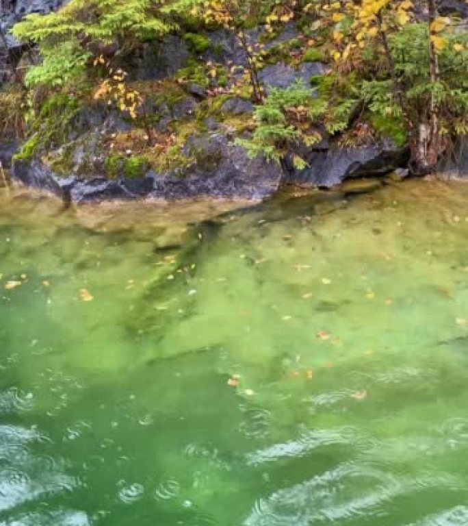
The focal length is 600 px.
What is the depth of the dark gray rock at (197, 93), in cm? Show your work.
Edge pixels: (188, 85), (206, 98)
Physical size ≈ 33.8 cm
Size in pixels = √((206 − 188)² + (98 − 85)²) = 22 px
Distance from the camera = focal length × physical size ÷ size in pixels = 600 × 33.8 ÷ 22 = 921.8 cm
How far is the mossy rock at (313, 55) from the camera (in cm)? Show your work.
Edge pixels: (303, 56), (326, 58)
Physical size ≈ 34.9 cm
Size in pixels = √((326 − 303)² + (58 − 56)²) = 23 px
Distance from the camera = focal length × physical size ÷ size in pixels = 600 × 34.9 ÷ 23 = 910.4 cm
